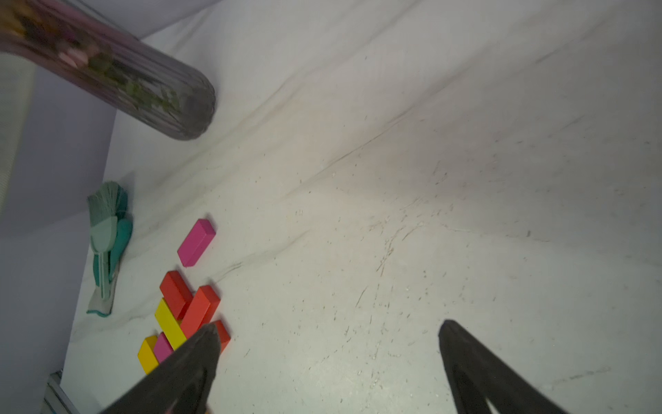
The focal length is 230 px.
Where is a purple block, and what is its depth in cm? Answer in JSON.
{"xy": [162, 348], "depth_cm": 31.1}
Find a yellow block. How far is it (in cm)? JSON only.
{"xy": [168, 324], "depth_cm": 31.1}
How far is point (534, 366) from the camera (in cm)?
15.9
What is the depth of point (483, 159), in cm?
18.8
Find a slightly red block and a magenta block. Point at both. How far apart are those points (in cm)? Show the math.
Slightly red block: at (178, 296), depth ≈ 31.2 cm
Magenta block: at (201, 235), depth ≈ 30.8 cm
Difference in the image plane ≈ 8.5 cm
Depth difference = 31.2 - 30.8 = 0.4 cm
Distance = √(difference in the image plane² + depth difference²) = √(8.5² + 0.4²) = 8.5 cm
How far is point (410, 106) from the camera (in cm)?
22.0
